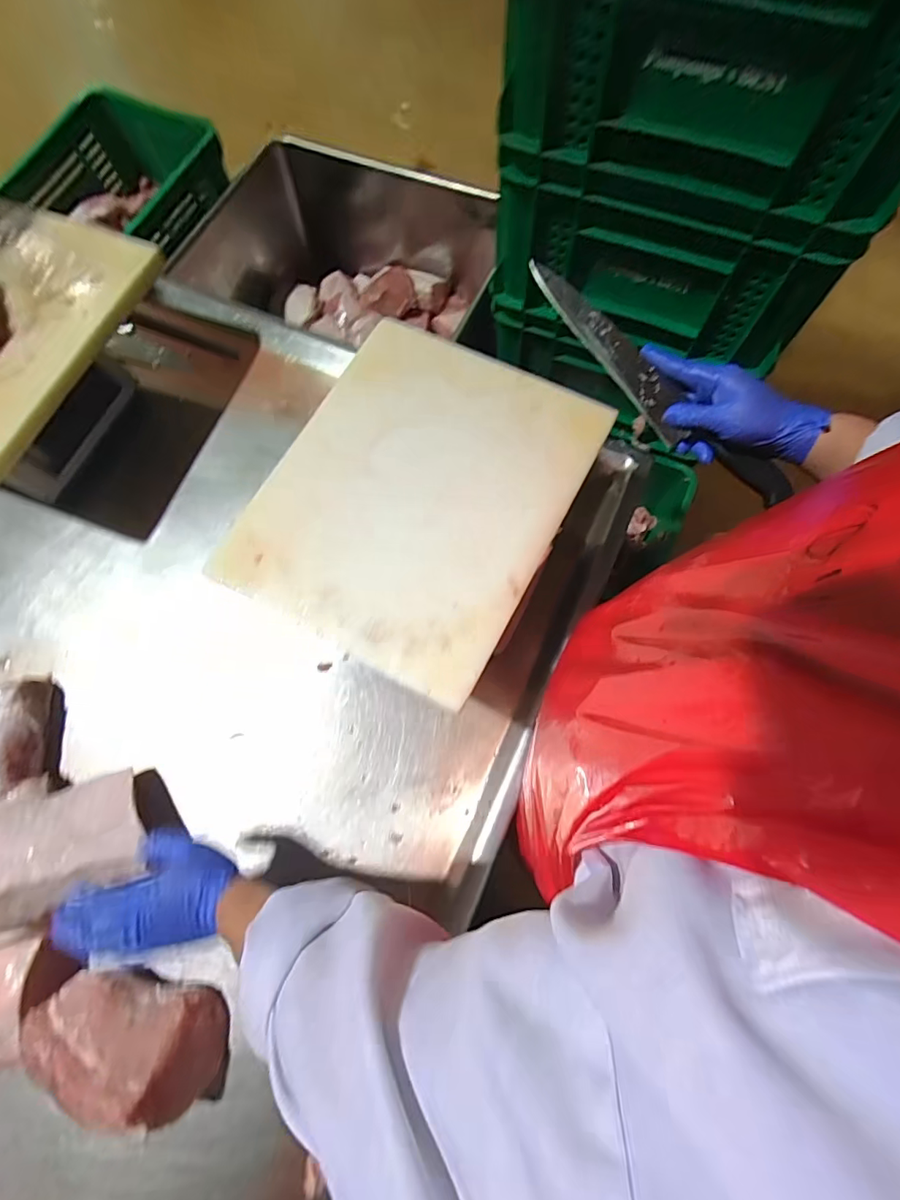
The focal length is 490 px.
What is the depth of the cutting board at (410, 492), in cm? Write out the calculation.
Edge pixels: (498, 361), (340, 650)
True size ≈ 35.0 cm
Apparent size = sqrt((498 - 340)^2 + (650 - 361)^2) = 329 px
Depth = focal length * true size / apparent size = 490 * 35.0 / 329 = 52.1 cm
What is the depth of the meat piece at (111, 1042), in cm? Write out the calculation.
Edge pixels: (19, 1051), (229, 1051)
True size ≈ 21.4 cm
Apparent size = 229 - 19 = 210 px
Depth = focal length * true size / apparent size = 490 * 21.4 / 210 = 49.9 cm
